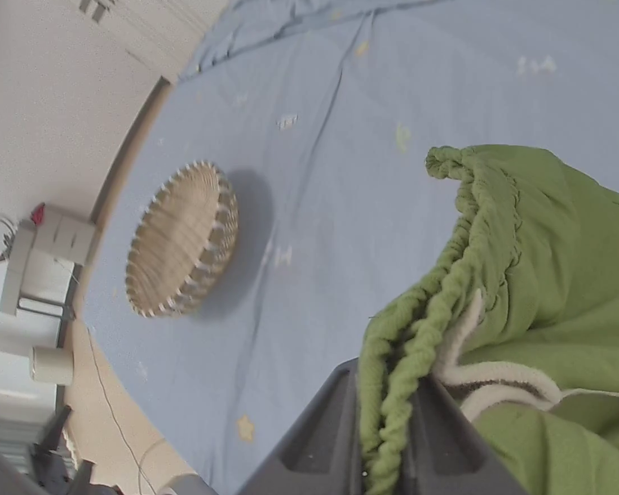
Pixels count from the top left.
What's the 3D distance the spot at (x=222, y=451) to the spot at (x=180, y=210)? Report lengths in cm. I'd say 43.4 centimetres.
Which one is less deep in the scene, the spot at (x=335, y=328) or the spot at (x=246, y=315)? That would be the spot at (x=335, y=328).
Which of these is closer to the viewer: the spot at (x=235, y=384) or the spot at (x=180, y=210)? The spot at (x=235, y=384) is closest.
